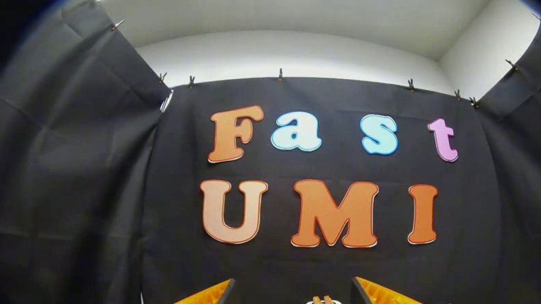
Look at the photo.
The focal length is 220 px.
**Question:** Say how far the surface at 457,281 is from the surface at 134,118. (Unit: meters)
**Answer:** Between the surface at 457,281 and the surface at 134,118, the distance is 1.759 m.

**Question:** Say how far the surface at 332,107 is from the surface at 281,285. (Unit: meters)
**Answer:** Between the surface at 332,107 and the surface at 281,285, the distance is 0.933 m.

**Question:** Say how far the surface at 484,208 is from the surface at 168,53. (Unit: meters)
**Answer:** Between the surface at 484,208 and the surface at 168,53, the distance is 3.177 m.

